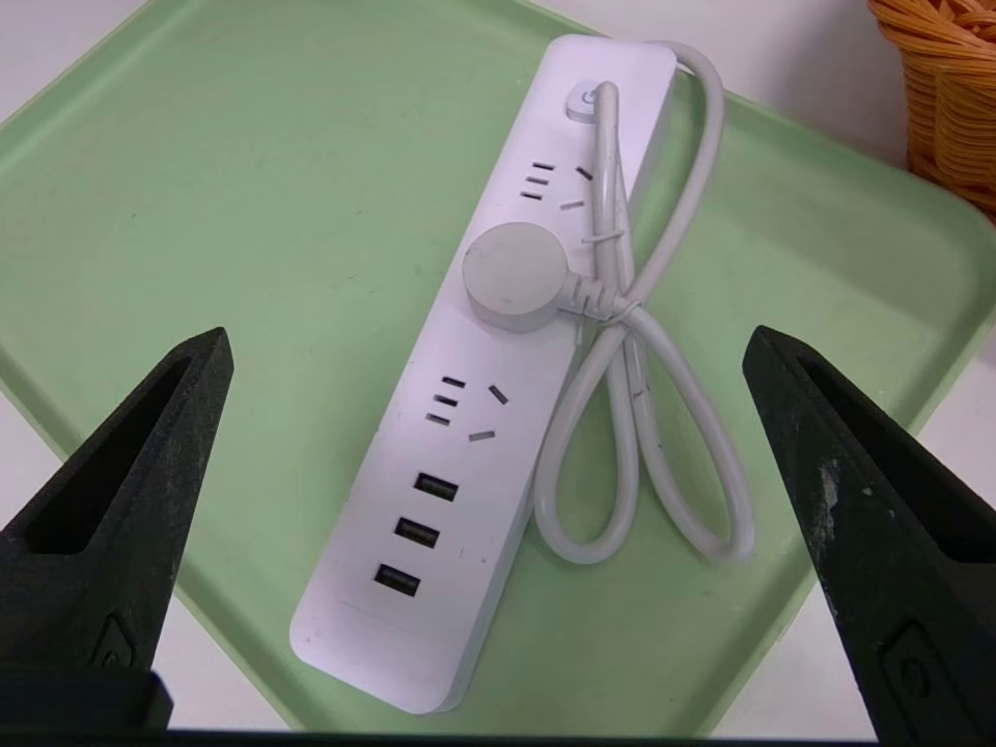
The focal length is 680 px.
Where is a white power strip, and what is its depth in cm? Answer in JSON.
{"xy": [392, 618], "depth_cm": 18.1}
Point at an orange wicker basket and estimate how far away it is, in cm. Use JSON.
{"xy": [991, 50], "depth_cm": 15.9}
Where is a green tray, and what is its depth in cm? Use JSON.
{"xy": [230, 183], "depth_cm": 29.6}
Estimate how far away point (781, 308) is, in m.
0.231
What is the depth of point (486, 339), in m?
0.209
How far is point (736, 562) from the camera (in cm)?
20.1
